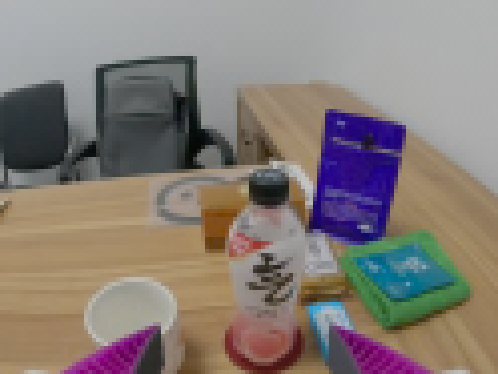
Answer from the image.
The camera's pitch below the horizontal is 29°.
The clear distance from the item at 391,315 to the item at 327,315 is 3.5 centimeters.
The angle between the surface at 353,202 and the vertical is 13°.
